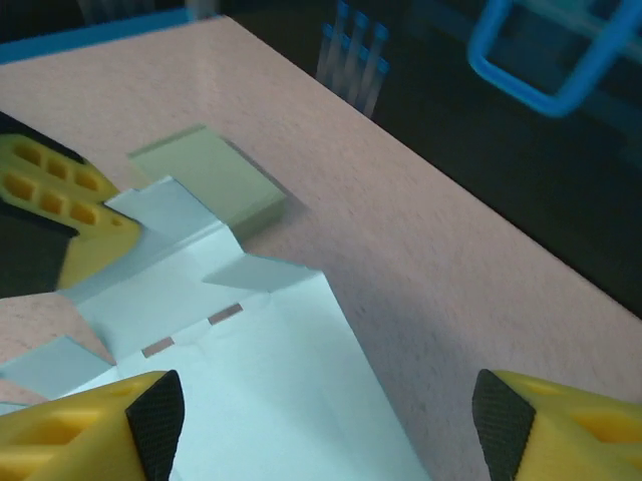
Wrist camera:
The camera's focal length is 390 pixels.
[request] Find the distance between the point at (x=292, y=348) and the camera. Answer in a sentence.
[reply] The distance from the camera to the point at (x=292, y=348) is 8.3 inches.
[request] Find the distance between the point at (x=131, y=70) and the camera. Answer in a sentence.
[reply] The distance from the camera to the point at (x=131, y=70) is 23.5 inches.
[request] Find the distance between the point at (x=246, y=270) and the camera. Answer in a sentence.
[reply] The distance from the camera to the point at (x=246, y=270) is 8.0 inches.
[request] Find the distance between the point at (x=196, y=343) and the camera. Answer in a sentence.
[reply] The distance from the camera to the point at (x=196, y=343) is 8.6 inches.
[request] Find the distance between the point at (x=341, y=60) and the camera. Answer in a sentence.
[reply] The distance from the camera to the point at (x=341, y=60) is 23.7 inches.
[request] Find the distance between the point at (x=510, y=223) and the camera. Answer in a sentence.
[reply] The distance from the camera to the point at (x=510, y=223) is 20.6 inches.
[request] Quick one: depth of the point at (x=221, y=186)? Tell me briefly.
[reply] The depth of the point at (x=221, y=186) is 16.8 inches.
[request] How far is the point at (x=246, y=270) from the point at (x=341, y=60)? Answer in a sentence.
[reply] The actual distance between the point at (x=246, y=270) and the point at (x=341, y=60) is close to 19.8 inches.
